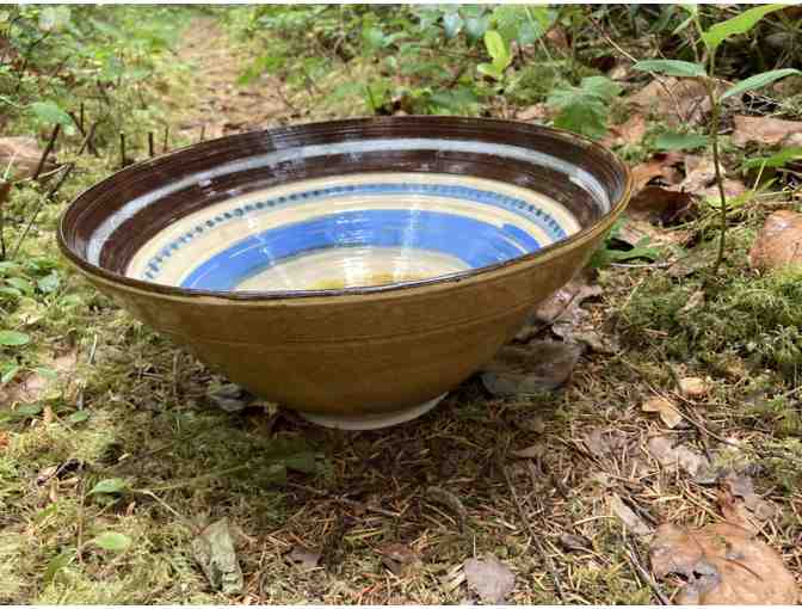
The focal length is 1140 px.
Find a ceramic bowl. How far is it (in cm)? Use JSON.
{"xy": [350, 251], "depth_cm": 64.3}
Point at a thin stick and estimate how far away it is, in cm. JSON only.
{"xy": [534, 534], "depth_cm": 51.6}
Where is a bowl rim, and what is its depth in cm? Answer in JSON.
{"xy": [352, 291], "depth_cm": 44.5}
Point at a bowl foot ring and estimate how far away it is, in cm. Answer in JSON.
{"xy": [371, 418], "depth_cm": 57.1}
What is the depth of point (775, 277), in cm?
61.1
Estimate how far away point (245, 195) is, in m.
0.65
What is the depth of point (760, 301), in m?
0.60
